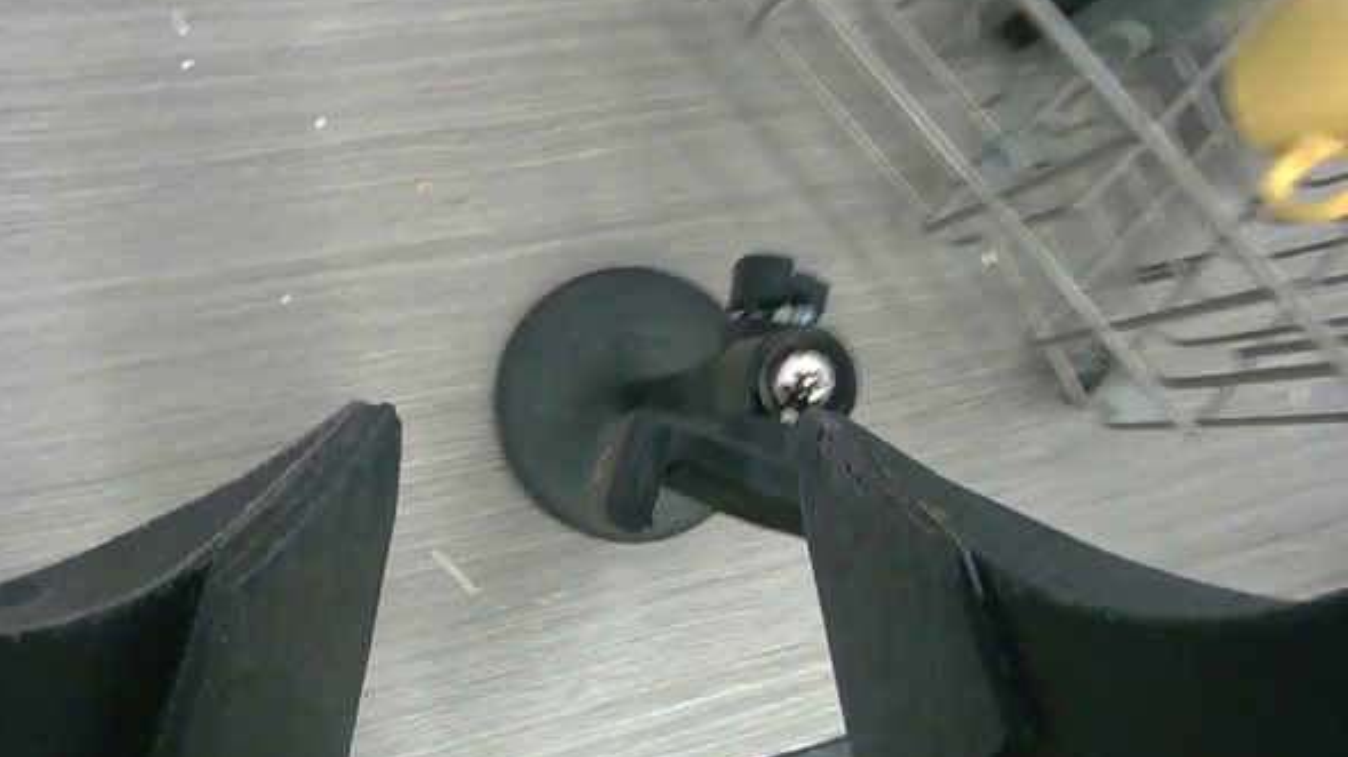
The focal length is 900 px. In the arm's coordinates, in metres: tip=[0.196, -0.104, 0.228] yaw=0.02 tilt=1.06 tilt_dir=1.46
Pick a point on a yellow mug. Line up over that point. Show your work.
Yellow mug: at (1289, 67)
Spot straight below the gripper: (482, 455)
Offset right in the image ≈ 0.329 m
Offset up in the image ≈ 0.160 m
Image right, in the arm's axes = (cos(yaw), sin(yaw)) = (cos(0.02), sin(0.02)) = (1.000, 0.020)
Image up, in the arm's axes = (-sin(yaw), cos(yaw)) = (-0.020, 1.000)
Move = offset right × image right + offset up × image up = 0.329 × (1.000, 0.020) + 0.160 × (-0.020, 1.000) = (0.326, 0.167) m
Target = tip + move = (0.196, -0.104) + (0.326, 0.167) = (0.522, 0.063) m
Distance to move = √(0.326² + 0.167²) = 0.366 m
Lined up to begin with (within 0.02 m)? 0.366 ≥ 0.02, so no
